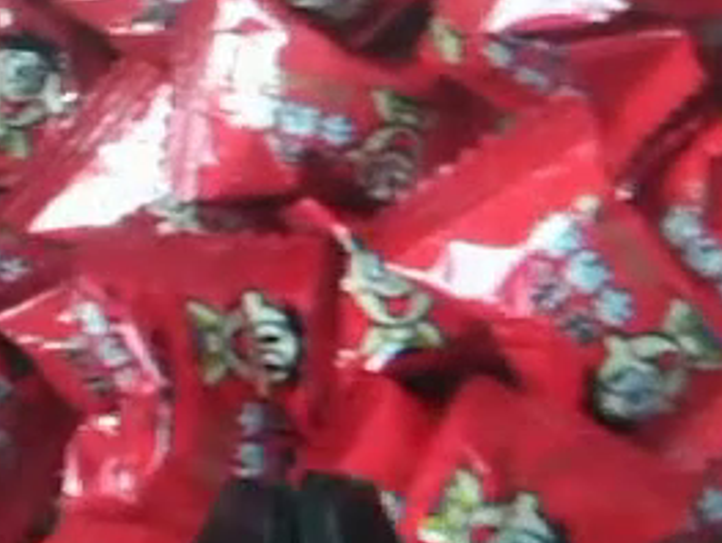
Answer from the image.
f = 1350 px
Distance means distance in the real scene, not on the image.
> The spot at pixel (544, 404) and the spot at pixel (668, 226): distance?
The distance is about 26 millimeters.
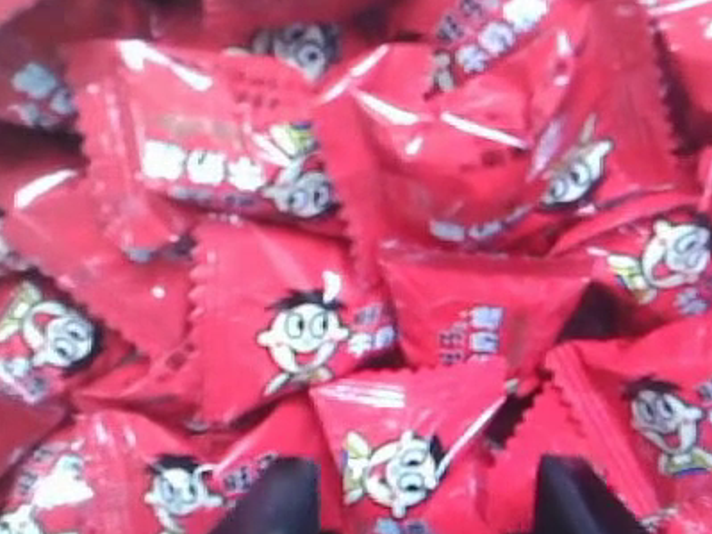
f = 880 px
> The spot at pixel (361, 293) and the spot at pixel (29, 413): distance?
The distance is about 54 millimeters.
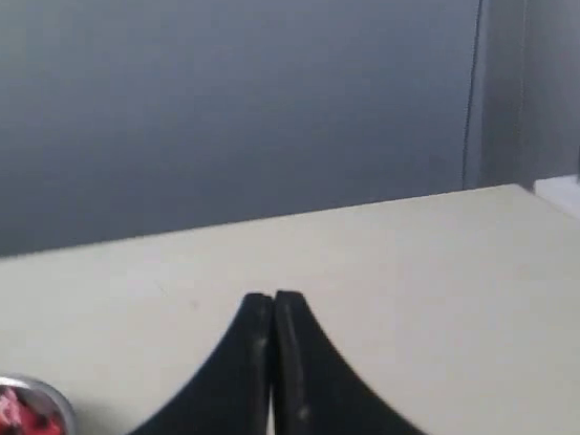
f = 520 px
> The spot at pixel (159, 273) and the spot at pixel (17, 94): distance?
The distance is about 374 millimeters.
